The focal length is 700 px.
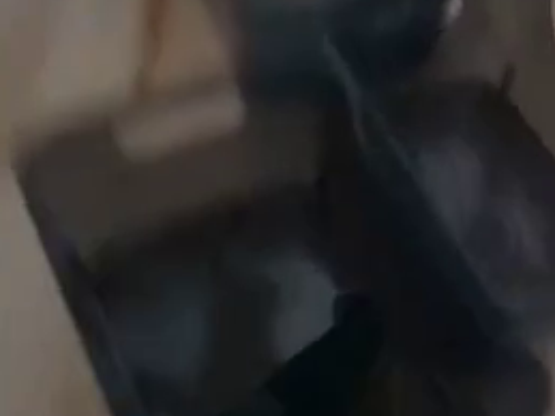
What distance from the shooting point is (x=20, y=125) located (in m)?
0.387

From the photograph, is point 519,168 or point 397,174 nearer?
point 397,174

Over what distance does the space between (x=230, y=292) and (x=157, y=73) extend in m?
0.145

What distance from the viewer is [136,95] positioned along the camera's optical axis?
0.400m

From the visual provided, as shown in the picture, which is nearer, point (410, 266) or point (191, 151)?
point (410, 266)

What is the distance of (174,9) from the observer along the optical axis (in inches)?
17.30

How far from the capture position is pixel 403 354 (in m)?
0.302

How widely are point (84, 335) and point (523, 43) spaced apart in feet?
0.886

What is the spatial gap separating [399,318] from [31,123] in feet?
0.710

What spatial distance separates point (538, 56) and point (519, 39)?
1.8 cm

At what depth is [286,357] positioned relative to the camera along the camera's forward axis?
314 mm

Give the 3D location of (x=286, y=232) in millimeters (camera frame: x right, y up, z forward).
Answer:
(6, -12, 349)

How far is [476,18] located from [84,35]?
0.224 metres

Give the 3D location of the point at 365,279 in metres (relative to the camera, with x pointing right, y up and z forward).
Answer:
(0.041, -0.033, 0.320)

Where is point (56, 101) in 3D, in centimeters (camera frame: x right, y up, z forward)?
(-11.2, 5.6, 39.7)

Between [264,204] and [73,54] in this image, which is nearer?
[264,204]

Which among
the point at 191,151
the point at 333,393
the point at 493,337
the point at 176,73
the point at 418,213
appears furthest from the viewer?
the point at 176,73

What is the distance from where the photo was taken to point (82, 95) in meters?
0.399

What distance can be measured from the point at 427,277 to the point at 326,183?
0.086 m

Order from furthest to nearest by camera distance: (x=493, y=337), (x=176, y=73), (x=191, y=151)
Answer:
(x=176, y=73)
(x=191, y=151)
(x=493, y=337)

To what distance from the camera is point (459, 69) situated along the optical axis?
0.377 metres

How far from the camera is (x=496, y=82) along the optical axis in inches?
14.69

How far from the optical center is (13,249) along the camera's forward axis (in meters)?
0.347
